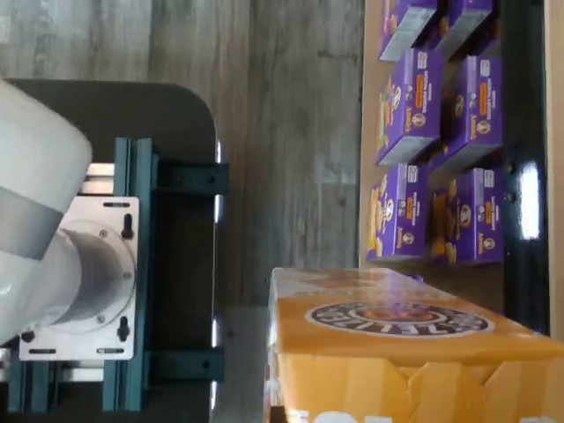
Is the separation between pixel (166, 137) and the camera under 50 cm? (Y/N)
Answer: N
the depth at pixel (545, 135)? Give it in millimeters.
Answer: ~344 mm
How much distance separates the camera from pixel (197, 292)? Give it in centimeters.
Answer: ~70.6 cm
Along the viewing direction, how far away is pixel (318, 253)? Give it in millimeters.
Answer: ~1066 mm
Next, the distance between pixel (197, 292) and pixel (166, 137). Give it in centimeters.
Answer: ~21.5 cm
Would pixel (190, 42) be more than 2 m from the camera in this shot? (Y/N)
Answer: N
